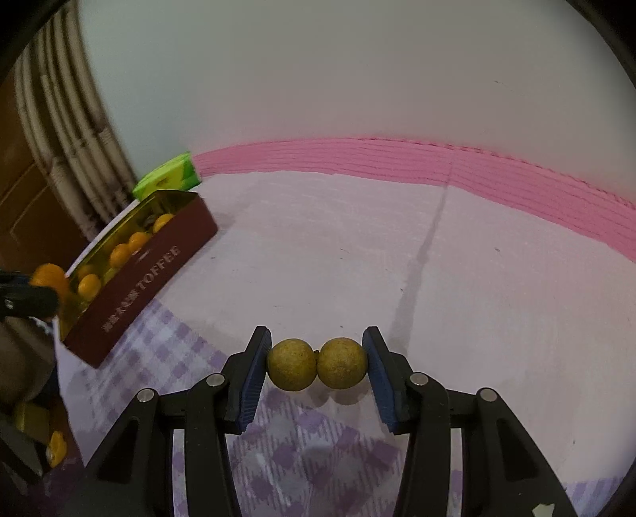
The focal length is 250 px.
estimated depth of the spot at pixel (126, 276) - 184 mm
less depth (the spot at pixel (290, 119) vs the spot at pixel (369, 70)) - the spot at pixel (369, 70)
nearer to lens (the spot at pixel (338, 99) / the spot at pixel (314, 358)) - the spot at pixel (314, 358)
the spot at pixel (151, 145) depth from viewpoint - 706 mm
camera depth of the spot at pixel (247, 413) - 69 mm
